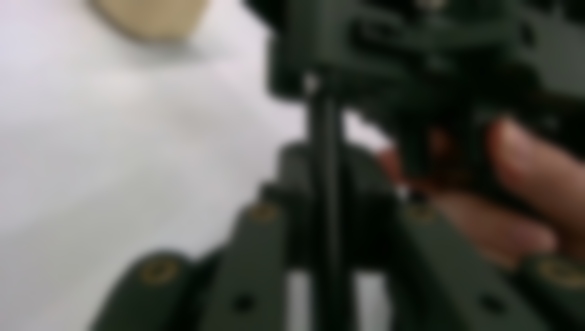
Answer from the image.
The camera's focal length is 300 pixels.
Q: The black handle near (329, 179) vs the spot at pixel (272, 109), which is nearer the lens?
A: the black handle near (329, 179)
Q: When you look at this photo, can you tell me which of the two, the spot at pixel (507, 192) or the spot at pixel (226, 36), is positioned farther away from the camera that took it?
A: the spot at pixel (226, 36)
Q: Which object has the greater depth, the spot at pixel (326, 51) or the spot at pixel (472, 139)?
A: the spot at pixel (472, 139)
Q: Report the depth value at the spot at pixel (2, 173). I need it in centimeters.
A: 13.4 cm
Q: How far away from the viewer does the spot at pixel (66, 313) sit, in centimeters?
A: 11.7 cm
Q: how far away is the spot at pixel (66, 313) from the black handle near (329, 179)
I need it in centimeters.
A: 11.7 cm
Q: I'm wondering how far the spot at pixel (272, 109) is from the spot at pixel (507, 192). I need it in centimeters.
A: 22.9 cm
